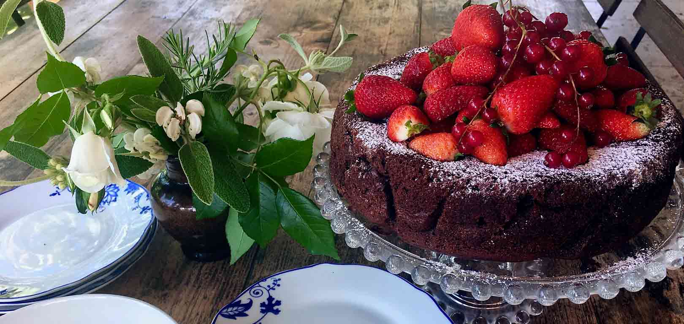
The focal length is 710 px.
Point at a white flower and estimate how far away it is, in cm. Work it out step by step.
Location: (93, 163)
Endpoints: (83, 134), (100, 189)
Apparent span = √((100 - 83)² + (189 - 134)²) = 58 px
True span ≈ 3.5 cm
Distance = focal length · true span / apparent span = 710 · 3.5 / 58 = 42.8 cm
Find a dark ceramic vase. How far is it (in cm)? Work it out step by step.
Location: (185, 219)
Endpoints: (159, 174), (217, 260)
Apparent span = √((217 - 159)² + (260 - 174)²) = 104 px
True span ≈ 7.8 cm
Distance = focal length · true span / apparent span = 710 · 7.8 / 104 = 53.2 cm
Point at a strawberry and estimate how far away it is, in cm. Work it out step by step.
Location: (525, 102)
Endpoints: (500, 120), (555, 79)
Apparent span = √((555 - 500)² + (120 - 79)²) = 69 px
True span ≈ 4.7 cm
Distance = focal length · true span / apparent span = 710 · 4.7 / 69 = 48.4 cm
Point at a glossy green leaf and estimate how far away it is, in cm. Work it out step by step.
Location: (261, 210)
Endpoints: (259, 172), (262, 247)
Apparent span = √((262 - 259)² + (247 - 172)²) = 75 px
True span ≈ 5.3 cm
Distance = focal length · true span / apparent span = 710 · 5.3 / 75 = 50.2 cm
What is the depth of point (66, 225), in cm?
58.0
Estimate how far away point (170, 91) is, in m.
0.469
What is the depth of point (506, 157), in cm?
49.4
